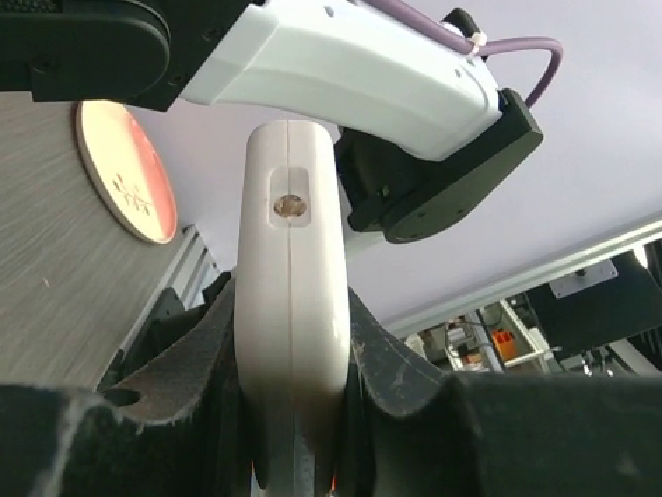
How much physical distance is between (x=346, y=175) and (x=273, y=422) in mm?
309

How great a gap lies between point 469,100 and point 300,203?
0.207 m

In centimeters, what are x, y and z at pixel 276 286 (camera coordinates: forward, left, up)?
(8.1, 0.8, -0.5)

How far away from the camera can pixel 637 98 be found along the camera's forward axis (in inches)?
32.36

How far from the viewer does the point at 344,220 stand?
380 millimetres

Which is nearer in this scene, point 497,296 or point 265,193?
point 265,193

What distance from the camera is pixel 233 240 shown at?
2.940 feet

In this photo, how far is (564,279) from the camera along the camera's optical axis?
1036 millimetres

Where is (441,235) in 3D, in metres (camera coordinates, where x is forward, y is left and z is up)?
(0.895, -0.177, 0.021)

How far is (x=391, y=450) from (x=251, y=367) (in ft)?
0.107

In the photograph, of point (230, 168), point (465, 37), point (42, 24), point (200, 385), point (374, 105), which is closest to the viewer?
point (200, 385)

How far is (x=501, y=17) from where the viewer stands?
76.9 cm

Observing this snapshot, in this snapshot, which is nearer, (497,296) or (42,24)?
(42,24)

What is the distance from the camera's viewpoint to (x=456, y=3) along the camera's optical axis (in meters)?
0.760

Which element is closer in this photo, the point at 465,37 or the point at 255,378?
the point at 255,378

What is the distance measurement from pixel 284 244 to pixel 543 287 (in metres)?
1.042

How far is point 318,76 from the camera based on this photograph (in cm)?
21.6

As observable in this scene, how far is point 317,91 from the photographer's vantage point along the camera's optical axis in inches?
8.88

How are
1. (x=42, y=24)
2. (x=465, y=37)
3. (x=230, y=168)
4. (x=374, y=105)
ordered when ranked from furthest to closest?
(x=230, y=168)
(x=465, y=37)
(x=374, y=105)
(x=42, y=24)

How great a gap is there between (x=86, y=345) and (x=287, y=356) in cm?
45.4

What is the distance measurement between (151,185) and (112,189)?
0.437ft

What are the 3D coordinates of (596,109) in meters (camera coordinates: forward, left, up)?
(0.825, -0.396, 0.207)

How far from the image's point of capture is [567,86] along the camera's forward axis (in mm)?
810
